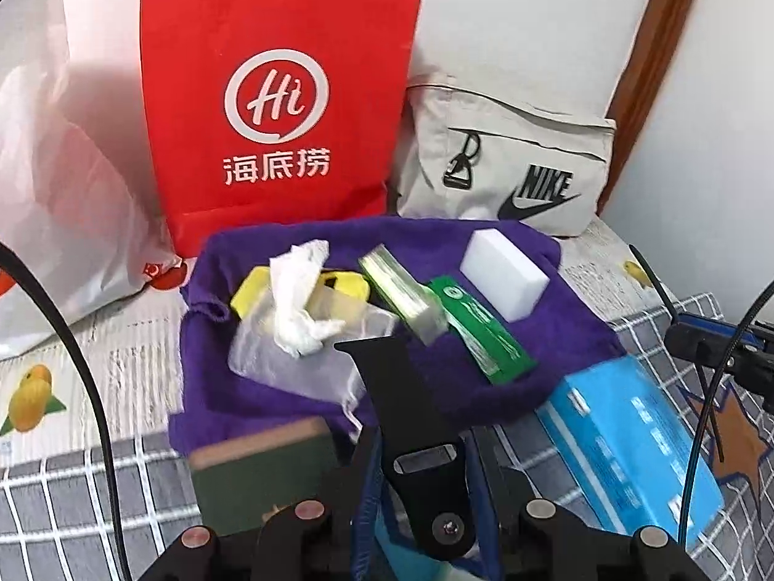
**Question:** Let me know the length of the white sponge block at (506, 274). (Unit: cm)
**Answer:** 8.9 cm.

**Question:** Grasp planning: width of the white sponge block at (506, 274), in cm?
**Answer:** 5.6 cm.

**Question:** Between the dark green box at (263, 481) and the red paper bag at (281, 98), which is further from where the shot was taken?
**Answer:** The red paper bag.

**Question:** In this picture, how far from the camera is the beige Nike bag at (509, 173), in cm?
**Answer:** 38.3 cm.

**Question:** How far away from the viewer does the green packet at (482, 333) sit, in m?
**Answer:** 0.326 m.

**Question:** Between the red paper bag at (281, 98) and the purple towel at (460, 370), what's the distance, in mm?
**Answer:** 267 mm.

